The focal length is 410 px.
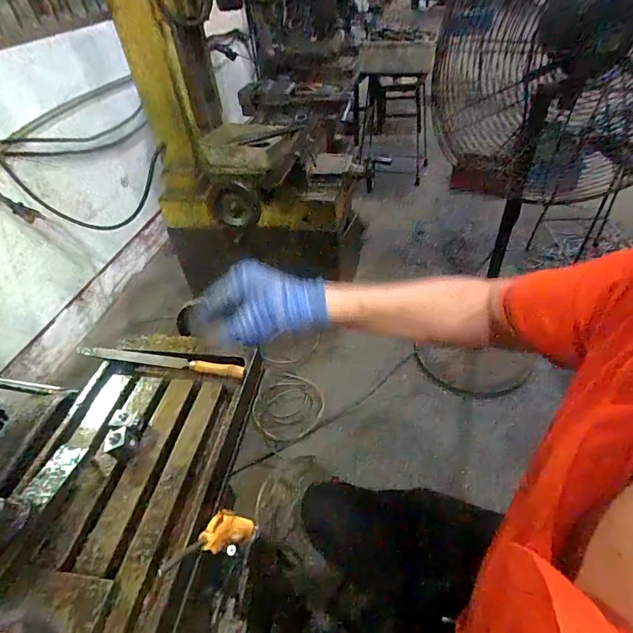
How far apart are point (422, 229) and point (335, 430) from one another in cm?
125.9

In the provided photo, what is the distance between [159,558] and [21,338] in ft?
5.530

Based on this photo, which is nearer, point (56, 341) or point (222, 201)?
point (222, 201)

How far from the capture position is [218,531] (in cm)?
45.8

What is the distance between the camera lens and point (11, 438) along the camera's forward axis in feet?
1.749

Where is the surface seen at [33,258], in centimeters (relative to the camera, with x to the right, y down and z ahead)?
(-124.0, -25.6, 178.1)

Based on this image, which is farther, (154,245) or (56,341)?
(154,245)

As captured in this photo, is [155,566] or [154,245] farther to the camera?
[154,245]

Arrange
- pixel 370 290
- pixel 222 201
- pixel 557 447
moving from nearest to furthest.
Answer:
pixel 557 447 → pixel 370 290 → pixel 222 201

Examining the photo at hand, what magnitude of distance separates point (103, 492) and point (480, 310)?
0.481 m

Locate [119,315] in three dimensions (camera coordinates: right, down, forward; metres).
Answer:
(-1.028, -0.008, 2.125)

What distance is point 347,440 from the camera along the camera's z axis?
1534 millimetres

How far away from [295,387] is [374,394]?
12.21 inches

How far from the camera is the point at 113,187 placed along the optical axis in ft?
7.211

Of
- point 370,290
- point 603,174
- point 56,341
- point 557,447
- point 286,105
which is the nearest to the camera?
point 557,447

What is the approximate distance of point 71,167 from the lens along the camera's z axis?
6.343ft

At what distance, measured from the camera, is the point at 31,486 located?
0.445 m

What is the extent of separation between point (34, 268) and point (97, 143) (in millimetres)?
737

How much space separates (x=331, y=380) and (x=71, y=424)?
43.34 inches

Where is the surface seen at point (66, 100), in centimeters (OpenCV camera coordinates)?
(-122.4, -105.9, 199.0)

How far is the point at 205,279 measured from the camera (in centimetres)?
213.3

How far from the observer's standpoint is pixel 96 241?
207.9 cm

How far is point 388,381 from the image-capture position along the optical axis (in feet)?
5.238
